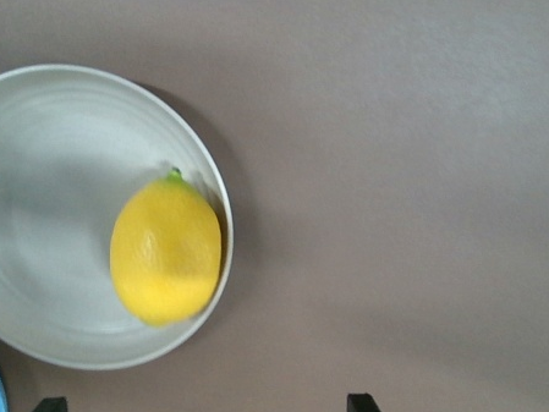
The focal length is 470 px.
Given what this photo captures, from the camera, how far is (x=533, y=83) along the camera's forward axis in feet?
0.95

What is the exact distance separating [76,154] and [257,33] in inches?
5.26

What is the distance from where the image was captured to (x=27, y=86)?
0.27 m

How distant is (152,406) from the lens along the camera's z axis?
35.0 centimetres

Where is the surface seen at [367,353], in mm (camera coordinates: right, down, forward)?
(66, 105, 336)

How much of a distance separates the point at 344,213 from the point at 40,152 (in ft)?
0.65

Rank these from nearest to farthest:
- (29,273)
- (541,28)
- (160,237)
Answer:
(160,237)
(541,28)
(29,273)

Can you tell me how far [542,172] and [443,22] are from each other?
0.11m

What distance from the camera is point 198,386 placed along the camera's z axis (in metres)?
0.34

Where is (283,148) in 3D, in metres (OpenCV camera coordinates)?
(0.005, -0.035, 0.298)

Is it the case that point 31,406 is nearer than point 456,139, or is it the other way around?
point 456,139

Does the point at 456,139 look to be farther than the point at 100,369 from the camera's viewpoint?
No

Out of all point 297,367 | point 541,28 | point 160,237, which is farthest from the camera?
point 297,367

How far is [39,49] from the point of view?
0.28m

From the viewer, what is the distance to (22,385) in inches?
13.57

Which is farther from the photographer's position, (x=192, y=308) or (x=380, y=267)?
(x=380, y=267)

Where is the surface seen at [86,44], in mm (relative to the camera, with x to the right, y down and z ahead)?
(-113, -97, 280)

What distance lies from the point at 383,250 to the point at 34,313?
0.24 meters

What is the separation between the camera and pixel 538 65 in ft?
0.94

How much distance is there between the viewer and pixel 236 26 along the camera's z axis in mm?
279

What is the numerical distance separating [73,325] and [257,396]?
14.3cm

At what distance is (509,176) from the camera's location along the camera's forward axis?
30.3cm

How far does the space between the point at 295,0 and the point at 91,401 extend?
1.040ft
